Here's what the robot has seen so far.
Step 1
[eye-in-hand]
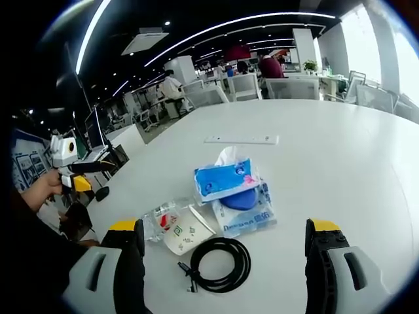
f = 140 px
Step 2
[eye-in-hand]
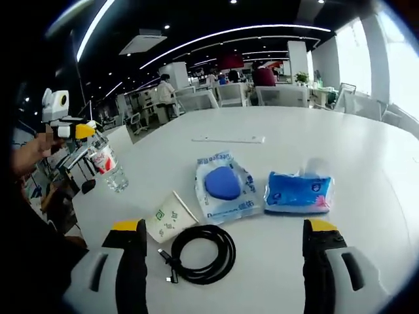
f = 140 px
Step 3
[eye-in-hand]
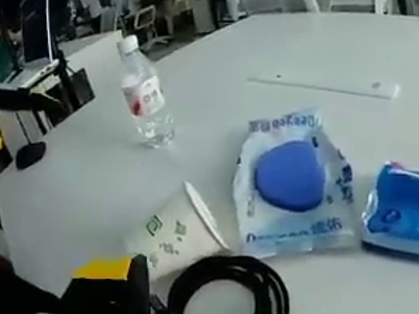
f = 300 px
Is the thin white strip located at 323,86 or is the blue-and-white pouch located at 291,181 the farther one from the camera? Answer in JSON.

{"value": "thin white strip"}

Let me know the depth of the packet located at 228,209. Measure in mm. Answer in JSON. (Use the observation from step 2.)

{"value_mm": 257}

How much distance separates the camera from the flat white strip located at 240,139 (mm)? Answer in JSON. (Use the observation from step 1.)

{"value_mm": 540}

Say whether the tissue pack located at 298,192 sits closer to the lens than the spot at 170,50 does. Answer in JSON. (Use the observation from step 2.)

{"value": true}

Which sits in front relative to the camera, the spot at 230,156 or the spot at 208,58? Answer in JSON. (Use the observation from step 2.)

{"value": "spot at 230,156"}

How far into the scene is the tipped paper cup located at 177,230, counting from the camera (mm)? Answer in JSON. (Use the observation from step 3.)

{"value_mm": 262}

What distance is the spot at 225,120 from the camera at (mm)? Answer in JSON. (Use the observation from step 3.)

{"value_mm": 513}

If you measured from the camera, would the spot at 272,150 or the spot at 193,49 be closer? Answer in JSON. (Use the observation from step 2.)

{"value": "spot at 272,150"}

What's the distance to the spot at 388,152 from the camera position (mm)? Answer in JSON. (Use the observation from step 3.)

{"value_mm": 325}

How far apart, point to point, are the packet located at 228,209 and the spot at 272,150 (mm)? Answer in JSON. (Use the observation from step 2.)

{"value_mm": 267}

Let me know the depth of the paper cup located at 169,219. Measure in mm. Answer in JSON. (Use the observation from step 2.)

{"value_mm": 206}

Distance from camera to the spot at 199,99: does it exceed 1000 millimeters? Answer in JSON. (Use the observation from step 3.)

{"value": false}

